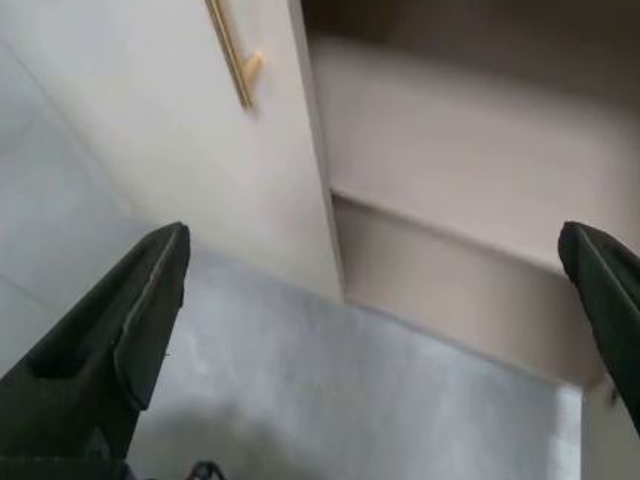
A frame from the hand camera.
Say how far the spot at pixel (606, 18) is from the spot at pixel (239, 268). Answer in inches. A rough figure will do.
~28 inches
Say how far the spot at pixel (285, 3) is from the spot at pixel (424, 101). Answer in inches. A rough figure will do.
~11 inches
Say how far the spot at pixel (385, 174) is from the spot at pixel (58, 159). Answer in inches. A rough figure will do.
~20 inches
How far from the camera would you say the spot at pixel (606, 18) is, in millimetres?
~594 millimetres
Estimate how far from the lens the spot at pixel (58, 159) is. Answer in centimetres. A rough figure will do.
~73 centimetres
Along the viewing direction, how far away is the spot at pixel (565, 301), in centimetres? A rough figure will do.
~72 centimetres
